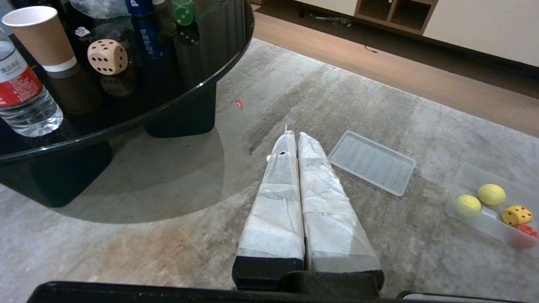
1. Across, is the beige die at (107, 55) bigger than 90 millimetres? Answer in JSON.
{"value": false}
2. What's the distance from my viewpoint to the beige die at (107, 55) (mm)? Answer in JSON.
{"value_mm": 485}
